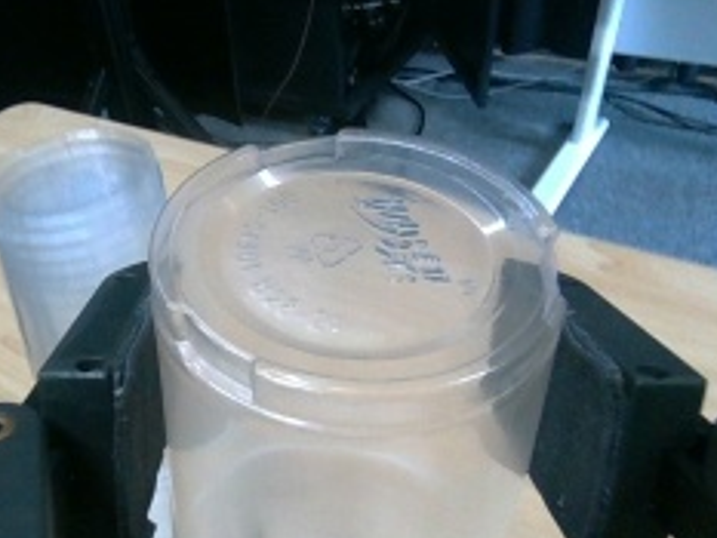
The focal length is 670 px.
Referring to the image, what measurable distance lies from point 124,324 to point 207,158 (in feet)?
1.630

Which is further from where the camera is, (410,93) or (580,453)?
(410,93)

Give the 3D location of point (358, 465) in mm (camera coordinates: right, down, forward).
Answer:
(0, 22, 75)

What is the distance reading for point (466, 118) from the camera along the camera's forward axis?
1953 millimetres

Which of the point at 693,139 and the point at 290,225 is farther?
the point at 693,139

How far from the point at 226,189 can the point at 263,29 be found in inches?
63.81

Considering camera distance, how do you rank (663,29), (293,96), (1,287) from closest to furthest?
1. (1,287)
2. (663,29)
3. (293,96)

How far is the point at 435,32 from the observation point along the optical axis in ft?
6.930

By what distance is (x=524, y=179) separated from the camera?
1688mm

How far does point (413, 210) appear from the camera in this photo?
3.60 inches

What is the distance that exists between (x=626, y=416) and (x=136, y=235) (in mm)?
139

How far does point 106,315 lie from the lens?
8.0 cm

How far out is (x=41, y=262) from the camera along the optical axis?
169mm

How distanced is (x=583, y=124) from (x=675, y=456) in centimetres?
174.3

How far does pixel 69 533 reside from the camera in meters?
0.073

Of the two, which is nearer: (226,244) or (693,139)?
(226,244)

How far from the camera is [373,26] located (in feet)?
6.250

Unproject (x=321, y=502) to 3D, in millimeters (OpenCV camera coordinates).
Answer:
(-4, 27, 78)

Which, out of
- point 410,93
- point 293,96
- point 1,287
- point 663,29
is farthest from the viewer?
point 410,93

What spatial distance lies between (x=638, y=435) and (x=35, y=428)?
0.210 feet

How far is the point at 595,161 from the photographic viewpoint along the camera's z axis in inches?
67.88

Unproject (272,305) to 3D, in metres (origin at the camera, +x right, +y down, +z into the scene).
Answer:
(-0.010, 0.004, 0.077)

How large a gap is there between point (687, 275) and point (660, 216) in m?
1.211
